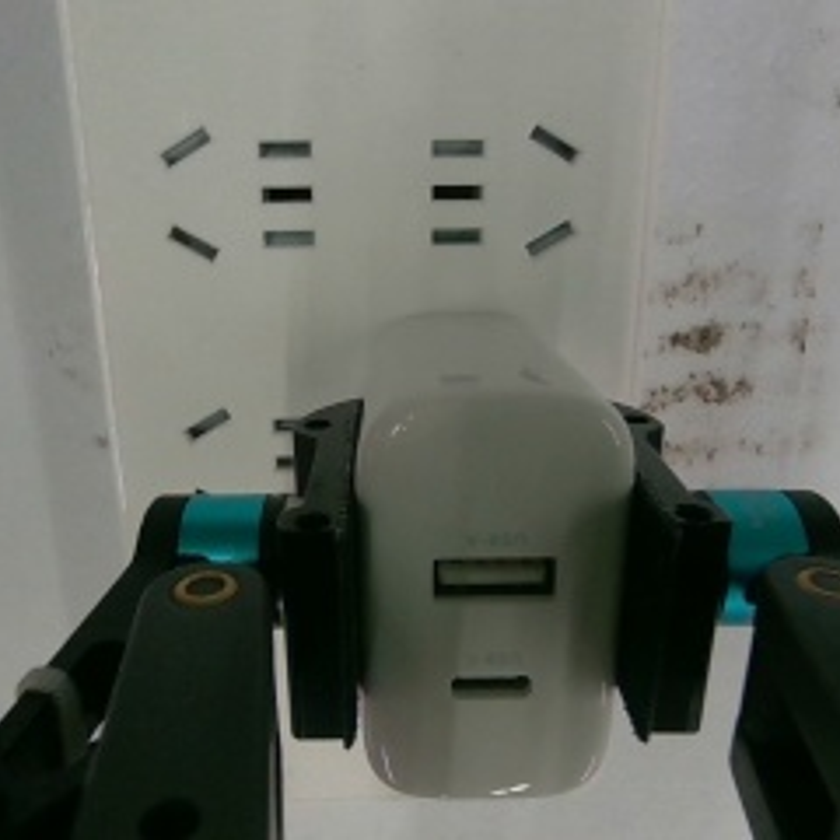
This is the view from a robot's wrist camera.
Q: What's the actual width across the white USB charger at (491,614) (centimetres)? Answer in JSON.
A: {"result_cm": 2.8}
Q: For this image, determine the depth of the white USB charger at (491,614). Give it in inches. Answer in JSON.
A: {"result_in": 3.3}
